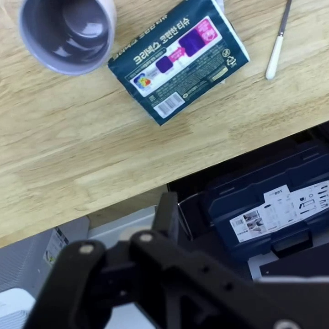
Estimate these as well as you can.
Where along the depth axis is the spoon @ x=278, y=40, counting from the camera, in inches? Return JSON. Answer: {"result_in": 17.7}
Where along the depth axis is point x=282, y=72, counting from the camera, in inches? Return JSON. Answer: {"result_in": 18.9}
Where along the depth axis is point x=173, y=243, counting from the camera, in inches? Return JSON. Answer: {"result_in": 4.5}
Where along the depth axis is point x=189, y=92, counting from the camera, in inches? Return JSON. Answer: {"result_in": 18.4}
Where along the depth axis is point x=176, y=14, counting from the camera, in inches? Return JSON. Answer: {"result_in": 16.4}
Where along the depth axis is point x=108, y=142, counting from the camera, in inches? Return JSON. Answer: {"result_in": 21.1}
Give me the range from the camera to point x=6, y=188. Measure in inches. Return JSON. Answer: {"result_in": 22.7}
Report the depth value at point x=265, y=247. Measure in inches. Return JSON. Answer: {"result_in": 38.6}
